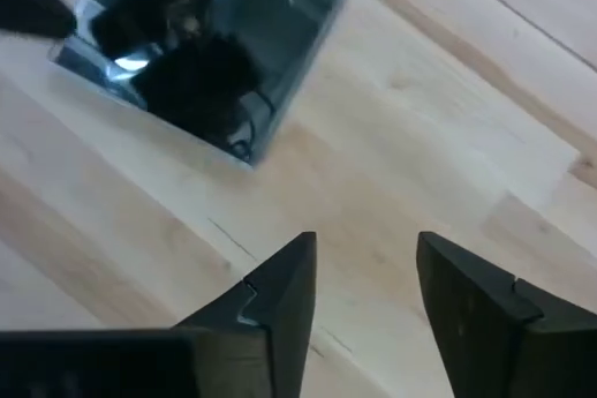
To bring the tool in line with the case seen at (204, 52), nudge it left.
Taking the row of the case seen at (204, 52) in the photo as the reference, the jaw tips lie below it.
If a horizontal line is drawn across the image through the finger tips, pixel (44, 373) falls below it.
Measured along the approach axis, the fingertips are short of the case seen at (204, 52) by 0.145 meters.
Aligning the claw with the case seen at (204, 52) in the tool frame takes 0.093 meters left and 0.052 meters up.
